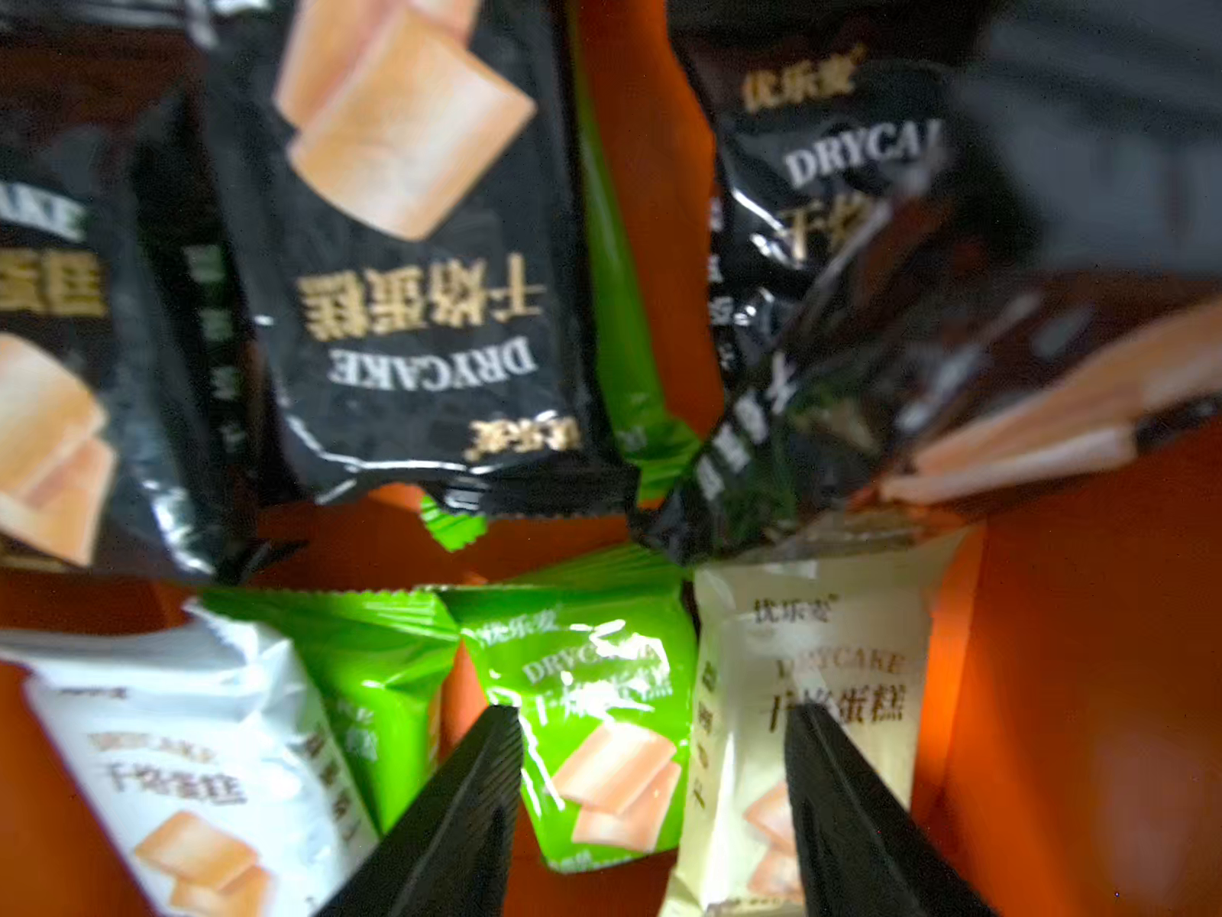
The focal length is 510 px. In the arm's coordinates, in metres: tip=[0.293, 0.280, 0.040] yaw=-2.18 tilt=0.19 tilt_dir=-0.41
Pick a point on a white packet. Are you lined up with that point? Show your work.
White packet: pixel (184, 717)
Where the gripper would land: (656, 696)
Error right in the image ~ -0.081 m
Error up in the image ~ 0.011 m (measured parallel to the ground, though from here the point appears below the landing spot)
Image right, in the arm's axes = (cos(yaw), sin(yaw)) = (cos(-2.18), sin(-2.18)) = (-0.572, -0.820)
Image up, in the arm's axes = (-sin(yaw), cos(yaw)) = (0.820, -0.572)
Move = error right * image right + error up * image up = -0.081 * (-0.572, -0.820) + 0.011 * (0.820, -0.572) = (0.055, 0.060) m
New position = tip + move = (0.293, 0.280) + (0.055, 0.060) = (0.348, 0.340) m
Length of the move = sqrt(0.055**2 + 0.060**2) = 0.081 m
Lined up (within 0.02 m)? 0.081 >= 0.02, so no
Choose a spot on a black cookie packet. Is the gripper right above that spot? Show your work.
Black cookie packet: pixel (392, 122)
Where the gripper would land: (656, 696)
Error right in the image ~ -0.035 m
Error up in the image ~ 0.094 m
Image right, in the arm's axes = (cos(yaw), sin(yaw)) = (cos(-2.18), sin(-2.18)) = (-0.572, -0.820)
Image up, in the arm's axes = (-sin(yaw), cos(yaw)) = (0.820, -0.572)
Move = error right * image right + error up * image up = -0.035 * (-0.572, -0.820) + 0.094 * (0.820, -0.572) = (0.097, -0.025) m
New position = tip + move = (0.293, 0.280) + (0.097, -0.025) = (0.390, 0.255) m
Length of the move = sqrt(0.097**2 + (-0.025)**2) = 0.100 m
Lined up (within 0.02 m)? 0.100 >= 0.02, so no
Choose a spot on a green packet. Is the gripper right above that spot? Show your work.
Green packet: pixel (586, 660)
Where the gripper would land: (656, 696)
Error right in the image ~ -0.014 m
Error up in the image ~ 0.008 m
Image right, in the arm's axes = (cos(yaw), sin(yaw)) = (cos(-2.18), sin(-2.18)) = (-0.572, -0.820)
Image up, in the arm's axes = (-sin(yaw), cos(yaw)) = (0.820, -0.572)
Move = error right * image right + error up * image up = -0.014 * (-0.572, -0.820) + 0.008 * (0.820, -0.572) = (0.015, 0.007) m
New position = tip + move = (0.293, 0.280) + (0.015, 0.007) = (0.308, 0.287) m
Length of the move = sqrt(0.015**2 + 0.007**2) = 0.017 m
Lined up (within 0.02 m)? 0.017 < 0.02, so yes
